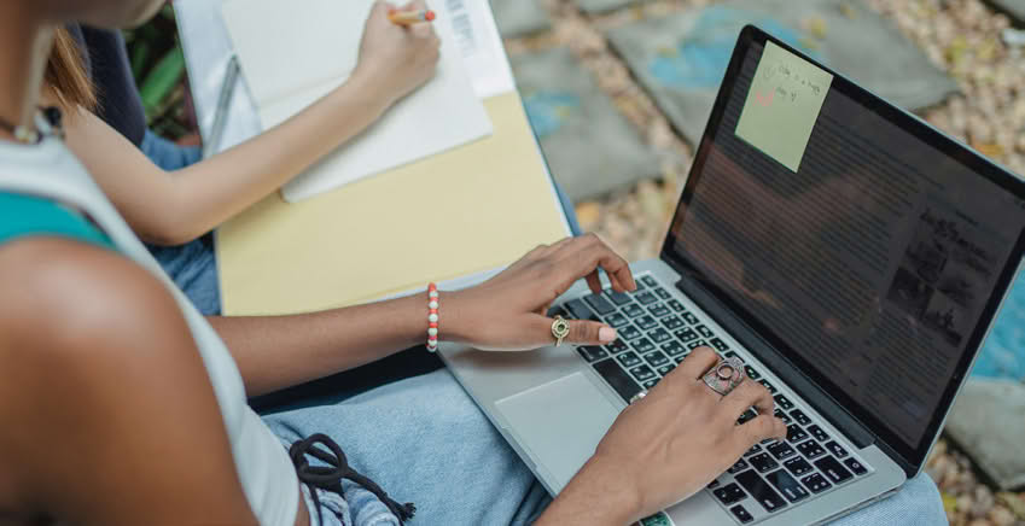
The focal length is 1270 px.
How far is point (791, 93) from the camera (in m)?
0.84
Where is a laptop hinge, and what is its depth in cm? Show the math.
Location: (778, 363)
Endpoints: (679, 269), (872, 443)
Size in pixels = √((872 − 679)² + (443 − 269)²) = 260 px
Physical size ≈ 18.2 cm
Depth = focal length × physical size ÷ size in pixels = 1270 × 18.2 ÷ 260 = 88.9 cm
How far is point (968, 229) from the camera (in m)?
0.77
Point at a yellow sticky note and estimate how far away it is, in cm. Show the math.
Location: (782, 105)
Endpoints: (773, 157), (792, 53)
Size in pixels = √((792 − 773)² + (157 − 53)²) = 106 px
Physical size ≈ 7.1 cm
Depth = focal length × physical size ÷ size in pixels = 1270 × 7.1 ÷ 106 = 85.1 cm
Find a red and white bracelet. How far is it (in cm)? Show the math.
Location: (432, 317)
Endpoints: (432, 284), (432, 351)
Size in pixels = 351 − 284 = 67 px
Physical size ≈ 4.8 cm
Depth = focal length × physical size ÷ size in pixels = 1270 × 4.8 ÷ 67 = 91.0 cm
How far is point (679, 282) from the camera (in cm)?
96.2
